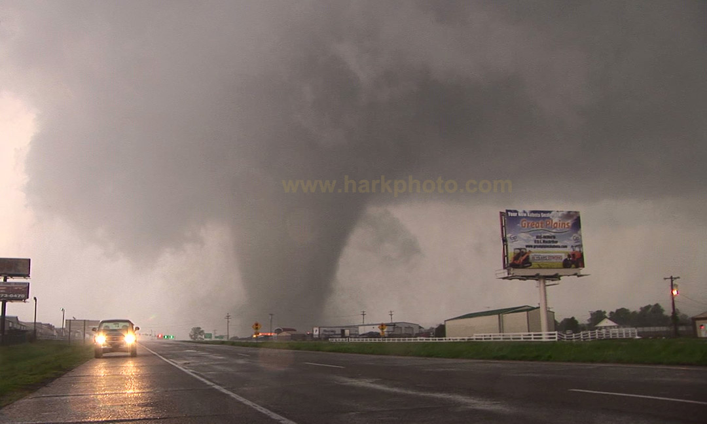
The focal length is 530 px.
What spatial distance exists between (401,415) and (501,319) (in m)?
70.0

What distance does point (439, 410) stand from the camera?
340 inches

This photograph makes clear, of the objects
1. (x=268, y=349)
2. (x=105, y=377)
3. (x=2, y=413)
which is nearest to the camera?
(x=2, y=413)

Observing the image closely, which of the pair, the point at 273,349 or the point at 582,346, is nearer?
the point at 582,346

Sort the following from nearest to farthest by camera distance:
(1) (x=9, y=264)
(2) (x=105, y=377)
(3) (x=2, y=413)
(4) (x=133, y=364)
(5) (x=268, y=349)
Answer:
(3) (x=2, y=413) → (2) (x=105, y=377) → (4) (x=133, y=364) → (5) (x=268, y=349) → (1) (x=9, y=264)

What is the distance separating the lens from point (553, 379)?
13133 mm

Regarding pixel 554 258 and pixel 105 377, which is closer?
pixel 105 377

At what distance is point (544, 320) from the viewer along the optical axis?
56.8 meters

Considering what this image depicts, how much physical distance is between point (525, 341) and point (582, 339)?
8724 mm

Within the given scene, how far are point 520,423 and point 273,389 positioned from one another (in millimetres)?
6554

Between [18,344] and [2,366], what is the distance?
4030 centimetres

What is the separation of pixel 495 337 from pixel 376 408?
53.1 metres

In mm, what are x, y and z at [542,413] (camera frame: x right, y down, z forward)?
(2863, 3062, 8055)

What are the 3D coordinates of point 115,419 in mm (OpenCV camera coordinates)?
(-3821, 3327, 8531)

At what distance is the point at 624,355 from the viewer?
65.4ft

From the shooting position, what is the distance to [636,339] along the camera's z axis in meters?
38.7

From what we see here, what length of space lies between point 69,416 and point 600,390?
9711mm

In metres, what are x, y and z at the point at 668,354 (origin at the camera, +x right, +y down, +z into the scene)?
(11.17, 5.08, 18.88)

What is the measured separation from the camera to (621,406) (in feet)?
27.5

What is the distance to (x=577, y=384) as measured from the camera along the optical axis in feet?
38.5

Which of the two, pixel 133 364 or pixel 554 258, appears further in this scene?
pixel 554 258

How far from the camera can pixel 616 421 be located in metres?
7.25

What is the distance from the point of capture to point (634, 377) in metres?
12.9
